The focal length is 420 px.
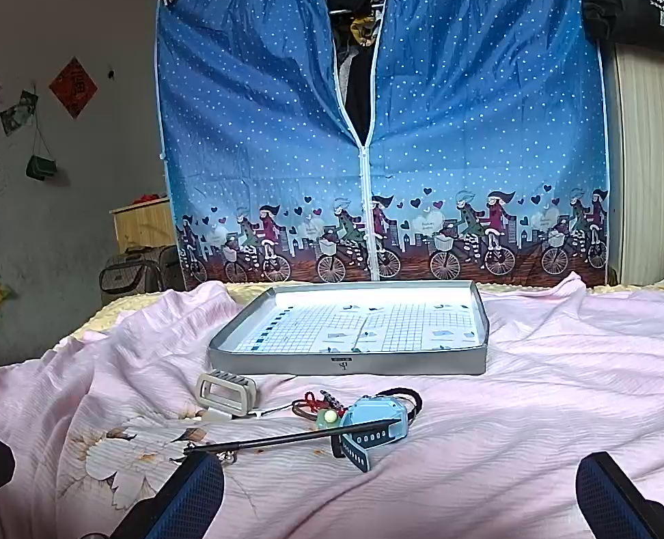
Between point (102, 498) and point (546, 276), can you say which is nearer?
point (102, 498)

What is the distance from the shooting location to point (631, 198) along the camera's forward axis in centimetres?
111.6

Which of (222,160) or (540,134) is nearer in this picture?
(540,134)

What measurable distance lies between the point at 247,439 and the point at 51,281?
2.361 m

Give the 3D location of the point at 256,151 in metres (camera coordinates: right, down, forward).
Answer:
(-0.259, -0.397, 1.358)

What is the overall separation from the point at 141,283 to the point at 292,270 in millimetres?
623

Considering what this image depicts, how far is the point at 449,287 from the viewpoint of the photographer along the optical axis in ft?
2.157

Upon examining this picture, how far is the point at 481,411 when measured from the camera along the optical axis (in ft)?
1.159

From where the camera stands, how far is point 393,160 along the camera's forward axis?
4.063ft

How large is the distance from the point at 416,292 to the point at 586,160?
0.860 metres

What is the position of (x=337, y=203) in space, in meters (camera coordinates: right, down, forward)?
(0.013, -0.208, 1.310)

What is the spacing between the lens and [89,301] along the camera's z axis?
2.348 meters

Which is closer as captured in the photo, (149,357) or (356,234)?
(149,357)

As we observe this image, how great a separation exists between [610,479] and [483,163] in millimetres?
1208

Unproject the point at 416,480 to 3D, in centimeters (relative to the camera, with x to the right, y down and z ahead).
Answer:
(5.6, 14.7, 26.4)

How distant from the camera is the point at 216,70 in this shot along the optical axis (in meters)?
1.350

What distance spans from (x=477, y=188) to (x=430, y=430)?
989 mm

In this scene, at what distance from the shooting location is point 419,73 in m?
1.193

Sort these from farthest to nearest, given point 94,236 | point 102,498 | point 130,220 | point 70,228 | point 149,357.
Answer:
point 94,236 → point 70,228 → point 130,220 → point 149,357 → point 102,498

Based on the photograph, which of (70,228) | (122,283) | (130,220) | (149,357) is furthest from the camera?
(70,228)

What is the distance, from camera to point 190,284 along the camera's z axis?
157.7cm

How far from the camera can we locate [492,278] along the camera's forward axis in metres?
1.238

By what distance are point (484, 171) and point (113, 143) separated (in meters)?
2.503
